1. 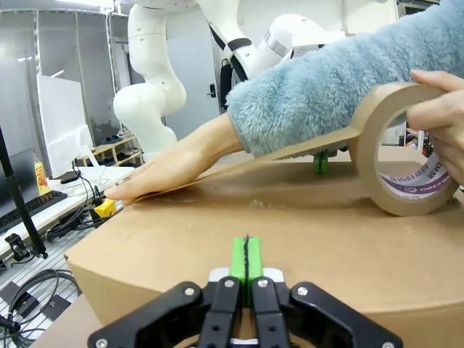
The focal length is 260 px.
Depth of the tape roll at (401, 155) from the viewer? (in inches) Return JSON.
{"answer_in": 12.5}
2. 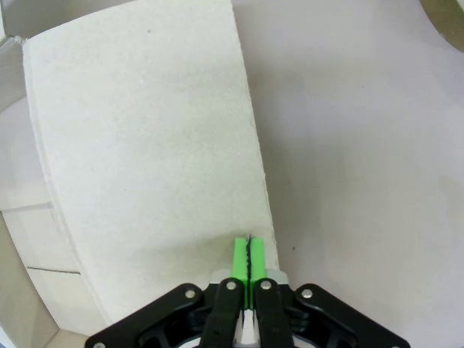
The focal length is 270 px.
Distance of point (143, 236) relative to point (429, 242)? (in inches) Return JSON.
{"answer_in": 9.9}
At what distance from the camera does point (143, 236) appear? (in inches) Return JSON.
{"answer_in": 5.4}
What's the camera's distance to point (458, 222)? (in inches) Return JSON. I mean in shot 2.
{"answer_in": 7.6}
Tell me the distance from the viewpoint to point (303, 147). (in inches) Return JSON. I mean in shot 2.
{"answer_in": 8.0}
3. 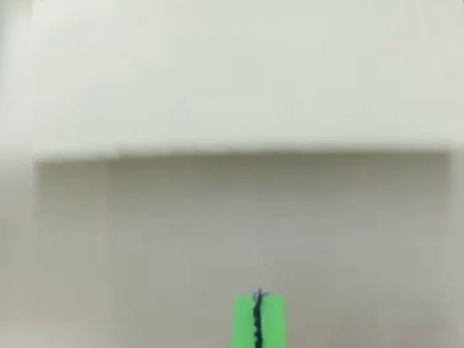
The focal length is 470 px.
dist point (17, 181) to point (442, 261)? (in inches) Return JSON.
{"answer_in": 15.1}
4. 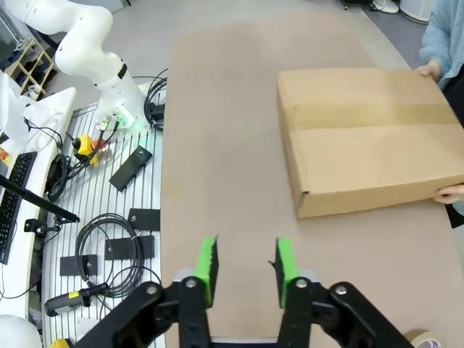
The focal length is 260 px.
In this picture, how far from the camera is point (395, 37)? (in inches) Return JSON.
{"answer_in": 73.6}
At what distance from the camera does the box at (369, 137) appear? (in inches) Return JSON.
{"answer_in": 14.3}
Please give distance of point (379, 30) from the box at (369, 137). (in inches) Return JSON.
{"answer_in": 96.0}
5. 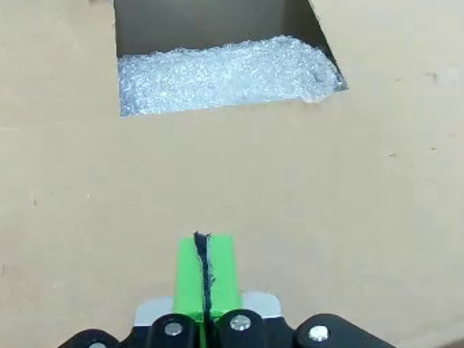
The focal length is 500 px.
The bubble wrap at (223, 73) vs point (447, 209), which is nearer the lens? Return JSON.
{"answer": "point (447, 209)"}
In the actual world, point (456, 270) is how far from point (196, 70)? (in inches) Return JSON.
{"answer_in": 6.8}
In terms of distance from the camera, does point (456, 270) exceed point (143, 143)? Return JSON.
{"answer": false}
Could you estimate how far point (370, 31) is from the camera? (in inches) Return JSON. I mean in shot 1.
{"answer_in": 121.0}
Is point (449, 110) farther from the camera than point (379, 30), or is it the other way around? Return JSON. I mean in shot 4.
{"answer": "point (379, 30)"}
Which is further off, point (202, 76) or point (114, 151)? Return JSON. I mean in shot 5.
{"answer": "point (202, 76)"}
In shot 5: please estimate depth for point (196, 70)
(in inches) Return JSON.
{"answer_in": 10.7}
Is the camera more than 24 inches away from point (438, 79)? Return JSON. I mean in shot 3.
{"answer": false}
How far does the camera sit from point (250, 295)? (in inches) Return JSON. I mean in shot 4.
{"answer_in": 16.6}
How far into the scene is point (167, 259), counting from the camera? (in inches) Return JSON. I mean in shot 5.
{"answer_in": 6.8}
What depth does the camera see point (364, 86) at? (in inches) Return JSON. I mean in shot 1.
{"answer_in": 7.7}
